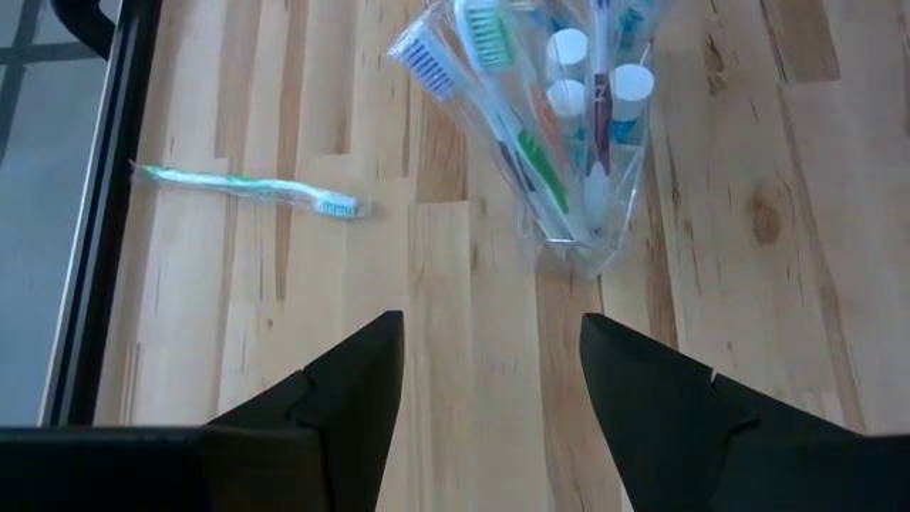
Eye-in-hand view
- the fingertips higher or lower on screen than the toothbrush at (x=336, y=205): lower
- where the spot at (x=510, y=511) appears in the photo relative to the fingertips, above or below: below
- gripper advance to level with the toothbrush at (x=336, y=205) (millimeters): 230
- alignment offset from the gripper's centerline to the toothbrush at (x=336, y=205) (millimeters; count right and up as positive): -99, -21
